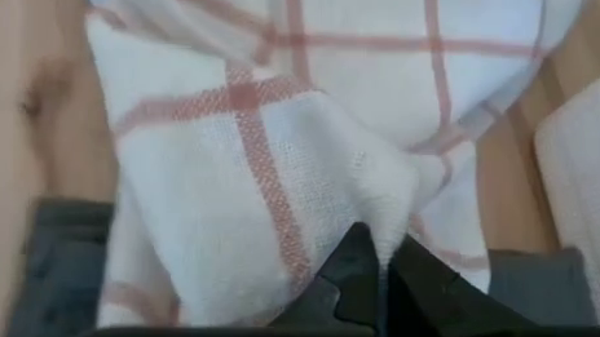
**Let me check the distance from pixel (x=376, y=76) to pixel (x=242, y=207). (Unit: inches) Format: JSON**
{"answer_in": 4}

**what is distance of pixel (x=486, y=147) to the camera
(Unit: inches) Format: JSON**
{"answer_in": 9}

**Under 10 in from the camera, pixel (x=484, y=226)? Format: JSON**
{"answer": true}

